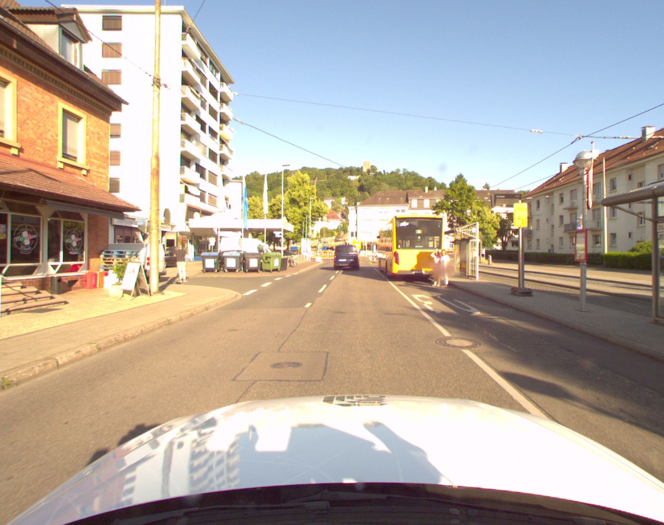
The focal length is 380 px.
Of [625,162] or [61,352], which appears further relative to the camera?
[625,162]

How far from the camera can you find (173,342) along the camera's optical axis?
23.0ft

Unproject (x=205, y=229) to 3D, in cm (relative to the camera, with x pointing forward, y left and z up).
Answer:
(4372, 1407, 373)

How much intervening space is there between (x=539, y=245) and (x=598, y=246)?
1426 centimetres

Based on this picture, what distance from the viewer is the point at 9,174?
10.6 metres

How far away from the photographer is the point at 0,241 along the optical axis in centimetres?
1125

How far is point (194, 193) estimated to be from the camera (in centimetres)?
3999

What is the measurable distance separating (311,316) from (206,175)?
132 ft

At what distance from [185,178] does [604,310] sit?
122ft

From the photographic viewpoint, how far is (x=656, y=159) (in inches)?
1312

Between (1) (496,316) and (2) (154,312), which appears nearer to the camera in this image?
(1) (496,316)

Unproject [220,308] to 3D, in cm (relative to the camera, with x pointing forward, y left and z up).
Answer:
(1135, 321, -130)

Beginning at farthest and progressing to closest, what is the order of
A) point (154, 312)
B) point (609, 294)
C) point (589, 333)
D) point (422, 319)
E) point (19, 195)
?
1. point (609, 294)
2. point (19, 195)
3. point (154, 312)
4. point (422, 319)
5. point (589, 333)

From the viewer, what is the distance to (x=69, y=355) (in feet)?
19.5

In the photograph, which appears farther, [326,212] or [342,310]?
[326,212]

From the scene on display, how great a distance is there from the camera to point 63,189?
40.4 feet

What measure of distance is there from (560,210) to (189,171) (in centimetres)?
4615

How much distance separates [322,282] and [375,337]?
11759 millimetres

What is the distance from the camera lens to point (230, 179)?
172 feet

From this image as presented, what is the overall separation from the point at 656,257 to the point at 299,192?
2209 inches

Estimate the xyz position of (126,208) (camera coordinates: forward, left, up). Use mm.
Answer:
(14755, 7718, 2009)

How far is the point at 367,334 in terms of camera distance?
718 centimetres

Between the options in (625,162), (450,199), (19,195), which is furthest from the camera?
(450,199)
